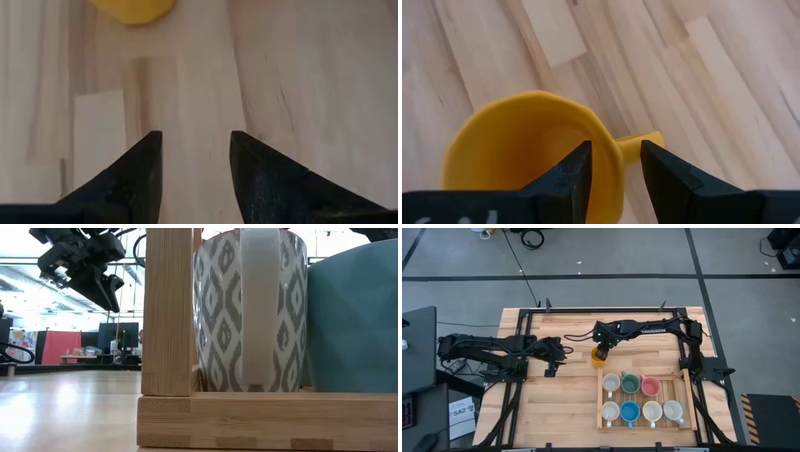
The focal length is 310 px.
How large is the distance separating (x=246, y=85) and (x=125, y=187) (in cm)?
19.4

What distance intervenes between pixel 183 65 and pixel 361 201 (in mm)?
202

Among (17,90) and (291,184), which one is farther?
(17,90)

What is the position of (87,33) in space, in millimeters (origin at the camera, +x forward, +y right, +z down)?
(263, -98, -69)

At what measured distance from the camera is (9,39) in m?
0.26

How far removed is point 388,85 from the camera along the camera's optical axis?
246mm

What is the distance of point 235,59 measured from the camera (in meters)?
0.25

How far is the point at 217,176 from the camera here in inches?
9.27

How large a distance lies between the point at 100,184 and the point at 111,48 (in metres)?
0.21

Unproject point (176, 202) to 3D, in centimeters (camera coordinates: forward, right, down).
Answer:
(23.2, -1.7, 6.6)

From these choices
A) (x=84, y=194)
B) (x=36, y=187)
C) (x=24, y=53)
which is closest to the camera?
(x=84, y=194)

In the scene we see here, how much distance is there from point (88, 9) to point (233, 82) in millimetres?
143

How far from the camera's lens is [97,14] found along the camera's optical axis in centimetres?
26.6

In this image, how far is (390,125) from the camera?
240 millimetres

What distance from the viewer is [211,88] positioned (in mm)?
249

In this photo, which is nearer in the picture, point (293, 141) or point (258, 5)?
point (293, 141)

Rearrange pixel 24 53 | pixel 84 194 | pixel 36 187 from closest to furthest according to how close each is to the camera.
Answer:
1. pixel 84 194
2. pixel 36 187
3. pixel 24 53

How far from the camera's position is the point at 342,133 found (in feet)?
0.79

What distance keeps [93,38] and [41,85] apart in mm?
59

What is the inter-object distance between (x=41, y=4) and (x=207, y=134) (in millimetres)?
192

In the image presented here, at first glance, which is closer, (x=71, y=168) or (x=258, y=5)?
(x=71, y=168)

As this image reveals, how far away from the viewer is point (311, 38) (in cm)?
25.5

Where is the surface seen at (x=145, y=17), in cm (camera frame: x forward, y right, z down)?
(24.7, -4.4, -7.6)
